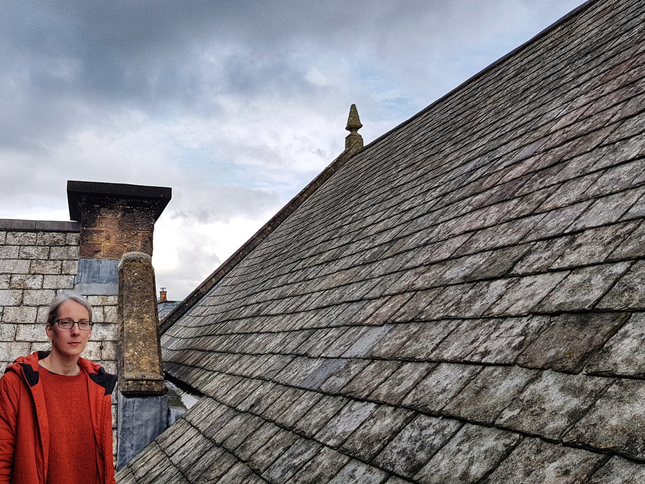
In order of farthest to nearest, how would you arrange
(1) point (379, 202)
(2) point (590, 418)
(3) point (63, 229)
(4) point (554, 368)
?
(3) point (63, 229) > (1) point (379, 202) > (4) point (554, 368) > (2) point (590, 418)

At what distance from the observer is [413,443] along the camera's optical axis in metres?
2.08

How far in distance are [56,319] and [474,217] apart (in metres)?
2.61

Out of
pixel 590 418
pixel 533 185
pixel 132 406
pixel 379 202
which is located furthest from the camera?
pixel 379 202

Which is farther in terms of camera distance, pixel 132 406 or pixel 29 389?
pixel 132 406

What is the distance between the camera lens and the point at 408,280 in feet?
12.0

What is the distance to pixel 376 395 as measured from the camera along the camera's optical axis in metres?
2.63

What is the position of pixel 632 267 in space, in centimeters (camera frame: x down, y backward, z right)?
(10, -206, 116)

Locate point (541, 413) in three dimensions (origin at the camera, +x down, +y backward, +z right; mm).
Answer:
(542, -1747, 693)

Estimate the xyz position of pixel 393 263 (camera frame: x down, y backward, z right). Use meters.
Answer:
(0.16, -4.16, 0.54)

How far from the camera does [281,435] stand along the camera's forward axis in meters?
3.01

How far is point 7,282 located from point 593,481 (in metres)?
7.41

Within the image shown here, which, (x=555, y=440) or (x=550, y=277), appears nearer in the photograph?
(x=555, y=440)

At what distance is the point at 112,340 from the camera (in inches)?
265

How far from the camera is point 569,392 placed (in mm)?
1741

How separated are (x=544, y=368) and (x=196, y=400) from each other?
395 cm

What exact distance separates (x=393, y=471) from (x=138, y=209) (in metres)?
6.66

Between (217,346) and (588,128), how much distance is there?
14.3 feet

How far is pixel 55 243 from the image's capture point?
7.47m

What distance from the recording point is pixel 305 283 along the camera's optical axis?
5.63 metres

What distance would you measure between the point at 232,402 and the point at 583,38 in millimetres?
4881

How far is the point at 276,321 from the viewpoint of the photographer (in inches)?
204

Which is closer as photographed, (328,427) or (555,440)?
(555,440)
